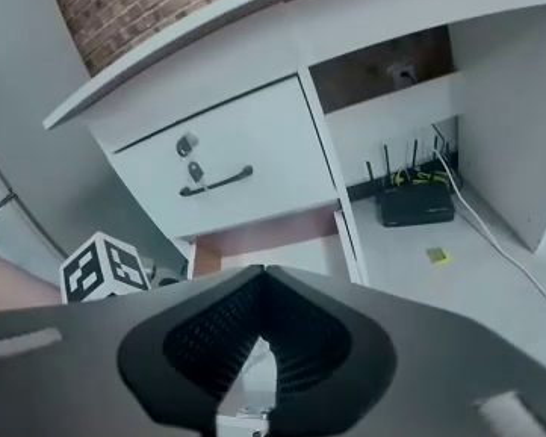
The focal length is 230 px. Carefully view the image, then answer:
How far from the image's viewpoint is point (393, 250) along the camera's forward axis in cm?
71.7

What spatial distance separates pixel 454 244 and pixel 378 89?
1.867 ft

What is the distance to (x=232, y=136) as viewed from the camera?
0.261 m

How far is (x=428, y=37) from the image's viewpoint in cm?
51.0

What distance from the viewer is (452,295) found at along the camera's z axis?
1.784ft

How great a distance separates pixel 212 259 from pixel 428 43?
0.925m

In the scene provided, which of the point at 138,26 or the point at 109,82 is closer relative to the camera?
the point at 109,82

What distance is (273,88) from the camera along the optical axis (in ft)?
0.724

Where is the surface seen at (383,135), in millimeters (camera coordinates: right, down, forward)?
(363, -255, 664)

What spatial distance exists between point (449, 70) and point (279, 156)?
2.642ft

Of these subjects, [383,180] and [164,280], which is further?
[383,180]

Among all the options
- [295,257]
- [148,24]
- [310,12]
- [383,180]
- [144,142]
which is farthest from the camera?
[383,180]

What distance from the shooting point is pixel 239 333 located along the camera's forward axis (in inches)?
4.06

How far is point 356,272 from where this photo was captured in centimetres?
32.4

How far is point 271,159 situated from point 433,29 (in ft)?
2.553

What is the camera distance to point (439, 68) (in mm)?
577

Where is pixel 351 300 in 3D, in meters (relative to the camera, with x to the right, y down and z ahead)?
(0.029, 0.031, 0.084)

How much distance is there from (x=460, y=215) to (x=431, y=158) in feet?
0.824

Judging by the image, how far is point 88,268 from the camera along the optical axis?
0.185 m

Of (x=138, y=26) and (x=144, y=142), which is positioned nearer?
(x=144, y=142)

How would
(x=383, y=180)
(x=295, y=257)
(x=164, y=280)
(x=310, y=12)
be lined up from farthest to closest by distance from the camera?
1. (x=383, y=180)
2. (x=295, y=257)
3. (x=164, y=280)
4. (x=310, y=12)

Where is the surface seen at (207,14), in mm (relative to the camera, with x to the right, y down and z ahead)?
(-54, -160, 131)

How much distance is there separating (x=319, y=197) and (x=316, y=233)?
149 mm
